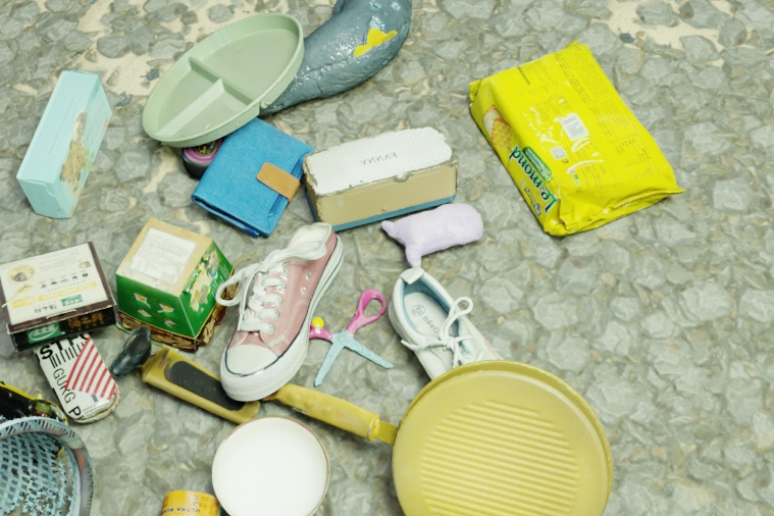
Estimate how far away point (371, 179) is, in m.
1.047
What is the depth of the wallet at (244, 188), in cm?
110.4
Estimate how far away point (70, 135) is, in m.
1.122
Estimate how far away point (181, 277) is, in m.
0.965
